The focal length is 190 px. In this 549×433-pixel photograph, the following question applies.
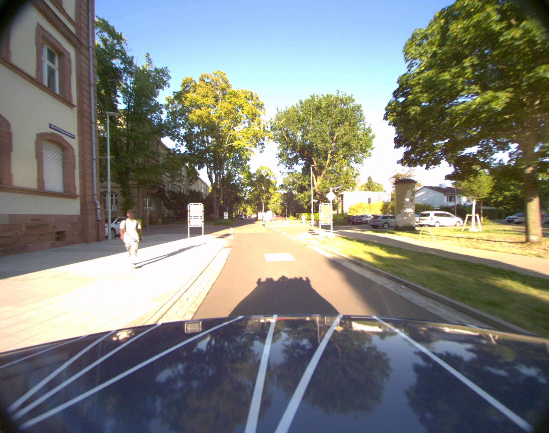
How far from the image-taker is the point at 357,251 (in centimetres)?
843

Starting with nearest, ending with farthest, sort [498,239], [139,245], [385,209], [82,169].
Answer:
1. [139,245]
2. [82,169]
3. [498,239]
4. [385,209]

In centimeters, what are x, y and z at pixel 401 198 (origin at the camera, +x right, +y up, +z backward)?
(1028, 164, -1577)

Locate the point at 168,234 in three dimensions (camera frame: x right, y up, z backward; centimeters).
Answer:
(-974, -149, -1760)

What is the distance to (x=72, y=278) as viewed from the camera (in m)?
5.10

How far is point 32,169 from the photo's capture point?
746 centimetres

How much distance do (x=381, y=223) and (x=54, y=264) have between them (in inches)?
899

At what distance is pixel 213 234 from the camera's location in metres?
17.0

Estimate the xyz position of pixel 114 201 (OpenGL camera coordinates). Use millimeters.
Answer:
(-29068, 3123, -34707)

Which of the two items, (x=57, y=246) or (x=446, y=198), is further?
(x=446, y=198)

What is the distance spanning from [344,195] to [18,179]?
133 feet

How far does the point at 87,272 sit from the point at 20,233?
13.6ft

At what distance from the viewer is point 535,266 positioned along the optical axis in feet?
17.9

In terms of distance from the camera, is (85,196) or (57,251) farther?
(85,196)

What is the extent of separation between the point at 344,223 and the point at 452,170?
17723 mm

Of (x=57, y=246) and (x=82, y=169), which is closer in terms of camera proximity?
(x=57, y=246)

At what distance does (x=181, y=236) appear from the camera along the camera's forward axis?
15.9 m

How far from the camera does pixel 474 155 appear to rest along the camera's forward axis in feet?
31.8

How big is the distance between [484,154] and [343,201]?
31129 millimetres

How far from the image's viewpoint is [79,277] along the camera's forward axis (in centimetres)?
513

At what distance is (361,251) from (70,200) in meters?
13.6

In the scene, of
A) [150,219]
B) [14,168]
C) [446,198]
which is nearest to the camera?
[14,168]

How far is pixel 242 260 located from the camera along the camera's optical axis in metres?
7.52
